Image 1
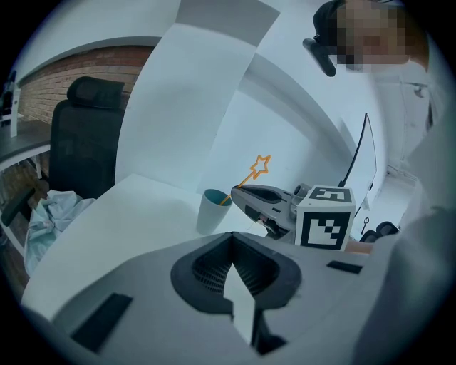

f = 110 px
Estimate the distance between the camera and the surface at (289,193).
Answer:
around 18.8 cm
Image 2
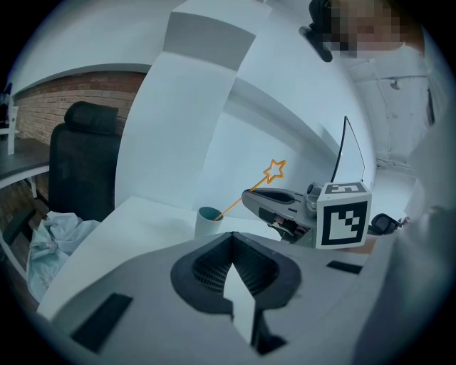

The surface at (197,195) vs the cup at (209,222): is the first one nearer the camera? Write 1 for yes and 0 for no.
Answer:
0
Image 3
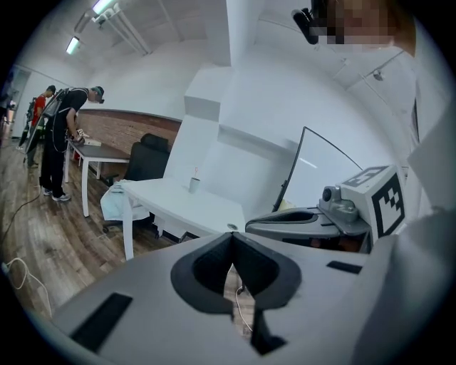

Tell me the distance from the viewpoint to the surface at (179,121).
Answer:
around 116.4 cm
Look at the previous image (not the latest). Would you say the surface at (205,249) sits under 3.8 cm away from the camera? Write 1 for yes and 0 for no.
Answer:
0
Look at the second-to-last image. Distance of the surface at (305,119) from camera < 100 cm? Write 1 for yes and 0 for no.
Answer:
1
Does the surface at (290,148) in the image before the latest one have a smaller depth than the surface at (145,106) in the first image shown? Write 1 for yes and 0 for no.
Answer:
0
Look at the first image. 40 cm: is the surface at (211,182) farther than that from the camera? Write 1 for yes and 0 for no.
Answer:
1
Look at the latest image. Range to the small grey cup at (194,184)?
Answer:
around 83.0 cm
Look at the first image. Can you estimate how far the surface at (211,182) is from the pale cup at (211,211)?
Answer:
around 40.9 cm
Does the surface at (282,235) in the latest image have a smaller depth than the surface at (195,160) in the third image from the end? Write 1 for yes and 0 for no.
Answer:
1
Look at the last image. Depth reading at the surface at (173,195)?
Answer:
around 67.2 cm
